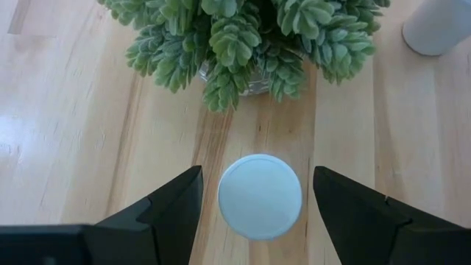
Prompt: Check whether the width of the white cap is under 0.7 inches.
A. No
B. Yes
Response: A

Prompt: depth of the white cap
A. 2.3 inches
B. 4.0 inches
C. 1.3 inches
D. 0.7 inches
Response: B

